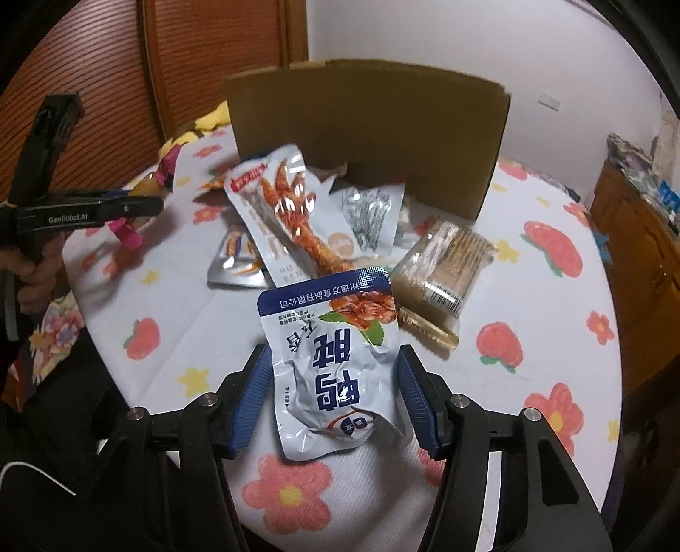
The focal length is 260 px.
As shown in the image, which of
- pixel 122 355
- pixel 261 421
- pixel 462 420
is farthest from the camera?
pixel 122 355

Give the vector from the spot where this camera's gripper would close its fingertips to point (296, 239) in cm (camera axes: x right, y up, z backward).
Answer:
(-2.5, 6.3, -3.7)

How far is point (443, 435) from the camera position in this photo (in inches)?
2.42

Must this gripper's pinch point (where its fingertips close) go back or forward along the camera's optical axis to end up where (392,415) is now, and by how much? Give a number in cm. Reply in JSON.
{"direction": "back", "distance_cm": 2.7}

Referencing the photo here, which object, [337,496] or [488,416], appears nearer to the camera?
[488,416]

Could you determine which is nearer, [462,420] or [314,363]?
[462,420]

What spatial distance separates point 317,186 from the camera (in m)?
0.189

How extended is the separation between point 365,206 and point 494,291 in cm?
11.3

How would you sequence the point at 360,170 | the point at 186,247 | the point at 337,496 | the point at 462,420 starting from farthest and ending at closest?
the point at 360,170, the point at 186,247, the point at 337,496, the point at 462,420

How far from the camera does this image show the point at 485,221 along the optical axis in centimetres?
21.0

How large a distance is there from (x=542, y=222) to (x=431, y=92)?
0.605ft

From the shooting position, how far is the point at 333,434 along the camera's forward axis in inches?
3.91

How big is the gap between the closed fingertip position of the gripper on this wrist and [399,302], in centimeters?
4.6

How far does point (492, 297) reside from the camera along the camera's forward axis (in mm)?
156

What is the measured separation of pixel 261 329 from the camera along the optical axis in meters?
0.150

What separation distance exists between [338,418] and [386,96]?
0.715ft

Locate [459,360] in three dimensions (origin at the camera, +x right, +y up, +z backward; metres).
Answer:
(0.071, -0.044, -0.130)

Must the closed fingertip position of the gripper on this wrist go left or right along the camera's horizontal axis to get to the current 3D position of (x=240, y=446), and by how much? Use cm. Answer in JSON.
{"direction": "left", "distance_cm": 3.0}

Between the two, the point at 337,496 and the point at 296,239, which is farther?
the point at 296,239

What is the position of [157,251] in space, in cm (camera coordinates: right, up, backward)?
(-16.2, 2.8, -20.2)

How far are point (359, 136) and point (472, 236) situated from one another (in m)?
0.131

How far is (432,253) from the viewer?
0.155 meters

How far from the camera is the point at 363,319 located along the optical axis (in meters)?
0.114

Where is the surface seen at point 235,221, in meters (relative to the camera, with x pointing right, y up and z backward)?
(-0.088, 0.054, -0.221)

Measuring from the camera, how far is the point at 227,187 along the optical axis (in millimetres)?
210

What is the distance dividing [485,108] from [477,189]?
7.1 cm

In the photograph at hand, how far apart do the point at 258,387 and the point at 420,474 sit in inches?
3.38
